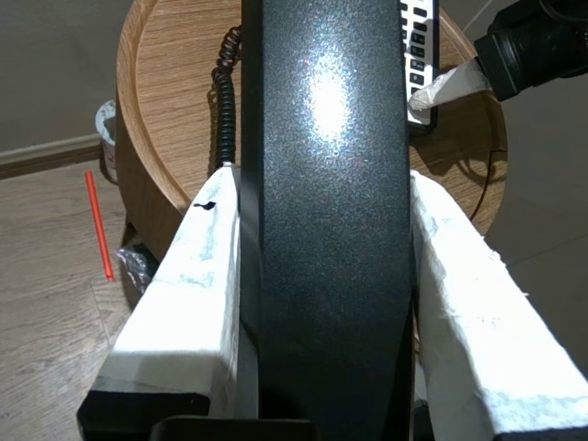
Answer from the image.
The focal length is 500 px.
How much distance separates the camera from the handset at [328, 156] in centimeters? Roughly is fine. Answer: 10
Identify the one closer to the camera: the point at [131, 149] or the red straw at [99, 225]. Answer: point at [131, 149]
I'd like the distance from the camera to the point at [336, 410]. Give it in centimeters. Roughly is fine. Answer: 9
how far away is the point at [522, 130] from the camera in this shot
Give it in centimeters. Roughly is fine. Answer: 108
